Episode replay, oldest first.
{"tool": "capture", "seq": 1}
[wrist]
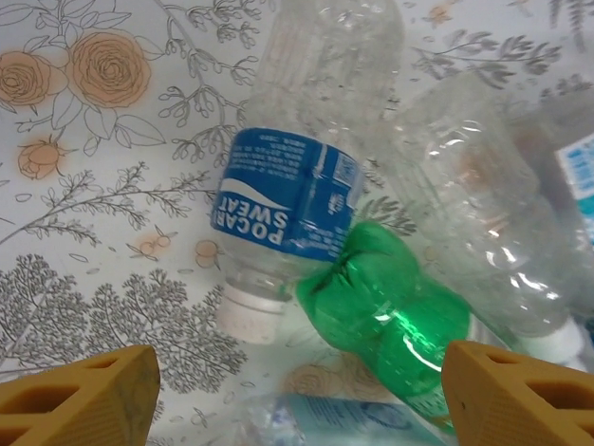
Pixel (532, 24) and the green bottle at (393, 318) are 9 inches apart.
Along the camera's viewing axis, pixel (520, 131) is 8 inches out.
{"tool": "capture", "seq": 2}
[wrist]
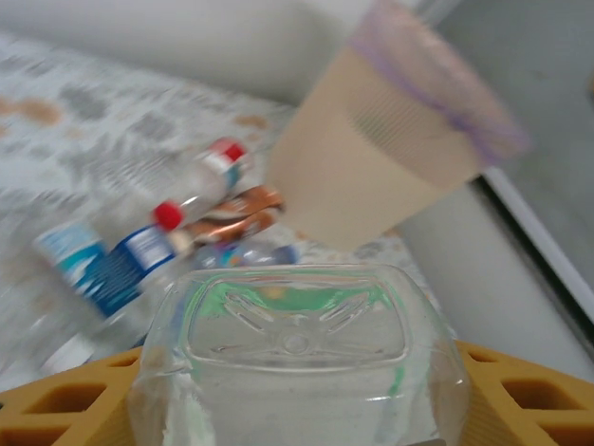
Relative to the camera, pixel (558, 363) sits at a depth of 28 inches.
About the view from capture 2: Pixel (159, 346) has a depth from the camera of 3 inches.
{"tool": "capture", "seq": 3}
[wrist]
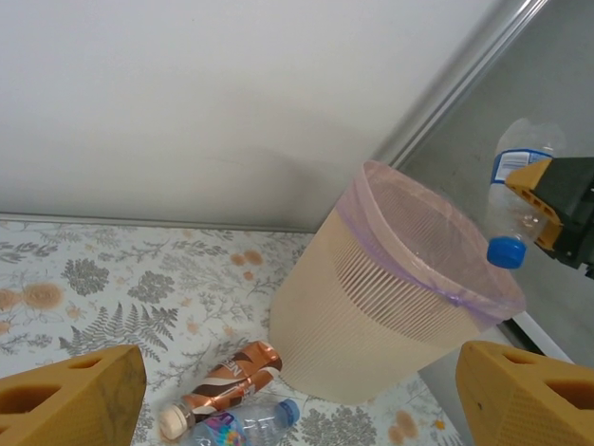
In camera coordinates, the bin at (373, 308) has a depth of 18 inches.
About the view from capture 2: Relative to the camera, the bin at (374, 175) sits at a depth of 19 inches.
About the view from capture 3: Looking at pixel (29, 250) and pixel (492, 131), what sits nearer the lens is pixel (29, 250).
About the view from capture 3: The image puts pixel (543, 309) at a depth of 28 inches.
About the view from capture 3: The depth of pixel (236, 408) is 18 inches.
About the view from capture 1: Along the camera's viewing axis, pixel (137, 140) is 8 inches out.
